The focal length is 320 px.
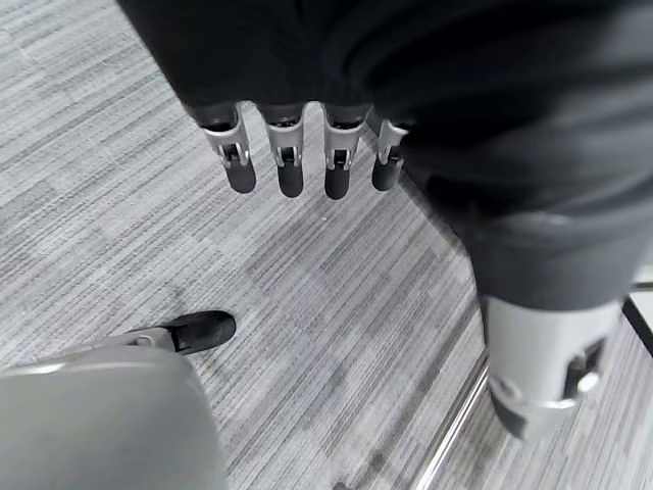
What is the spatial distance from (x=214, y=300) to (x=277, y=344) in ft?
0.480

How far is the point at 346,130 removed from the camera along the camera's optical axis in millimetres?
134

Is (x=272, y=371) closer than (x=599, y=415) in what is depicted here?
Yes

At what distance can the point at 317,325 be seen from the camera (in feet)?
2.193

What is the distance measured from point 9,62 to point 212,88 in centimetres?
74.7

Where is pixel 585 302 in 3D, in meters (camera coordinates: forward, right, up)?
(0.041, 0.032, -0.005)

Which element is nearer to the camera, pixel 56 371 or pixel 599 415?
pixel 56 371

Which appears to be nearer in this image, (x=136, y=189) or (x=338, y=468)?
(x=136, y=189)

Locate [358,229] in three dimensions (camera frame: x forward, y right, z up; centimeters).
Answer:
(74.1, 5.8, 7.9)

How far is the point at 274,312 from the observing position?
63.6 centimetres

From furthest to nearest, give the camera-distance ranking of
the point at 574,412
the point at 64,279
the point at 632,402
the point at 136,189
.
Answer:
the point at 632,402 → the point at 574,412 → the point at 136,189 → the point at 64,279

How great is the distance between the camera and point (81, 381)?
0.081m

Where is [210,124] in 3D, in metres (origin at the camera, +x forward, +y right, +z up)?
(0.109, -0.042, 0.048)

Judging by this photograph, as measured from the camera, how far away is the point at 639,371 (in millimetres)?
1107

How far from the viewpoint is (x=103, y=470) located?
0.082 m

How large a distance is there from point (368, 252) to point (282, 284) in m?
0.220

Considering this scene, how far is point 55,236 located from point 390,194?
663 millimetres

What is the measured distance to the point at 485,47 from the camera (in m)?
0.039

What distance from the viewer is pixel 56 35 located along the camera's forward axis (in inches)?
22.00

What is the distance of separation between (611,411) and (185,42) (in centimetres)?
141.9

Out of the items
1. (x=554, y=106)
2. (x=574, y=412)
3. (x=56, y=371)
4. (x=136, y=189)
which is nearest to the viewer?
(x=554, y=106)

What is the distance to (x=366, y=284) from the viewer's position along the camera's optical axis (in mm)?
729

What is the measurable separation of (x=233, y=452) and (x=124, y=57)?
2.465ft
